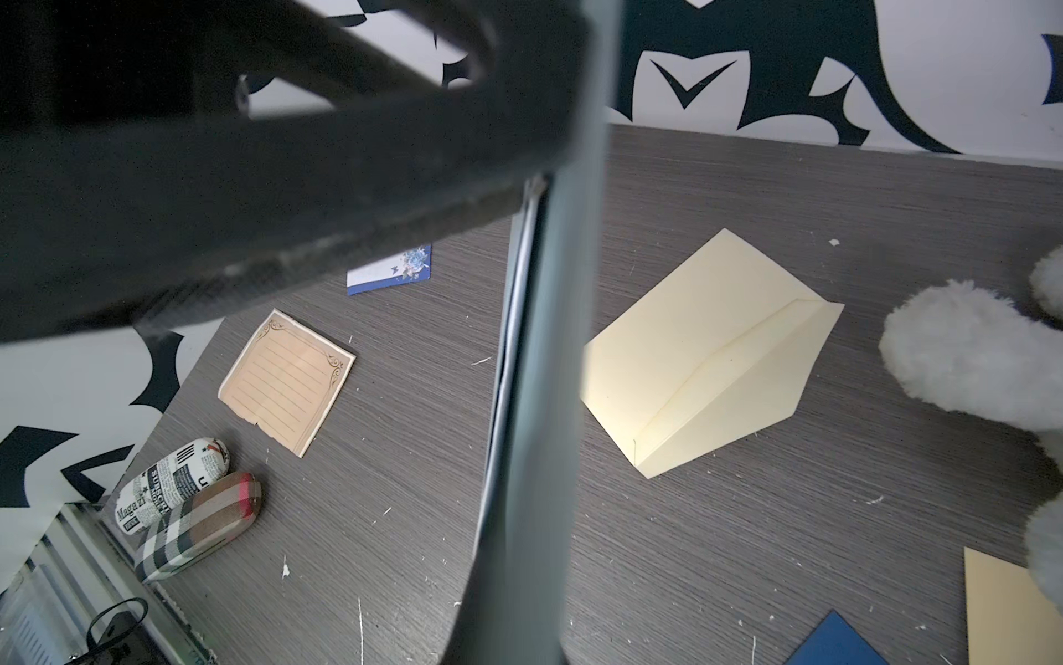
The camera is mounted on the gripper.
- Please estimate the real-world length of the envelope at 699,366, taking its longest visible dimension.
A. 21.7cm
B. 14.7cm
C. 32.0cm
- A
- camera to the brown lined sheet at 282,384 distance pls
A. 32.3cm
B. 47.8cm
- B
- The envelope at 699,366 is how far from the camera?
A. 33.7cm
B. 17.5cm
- A
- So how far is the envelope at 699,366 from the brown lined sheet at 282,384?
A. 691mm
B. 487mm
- B
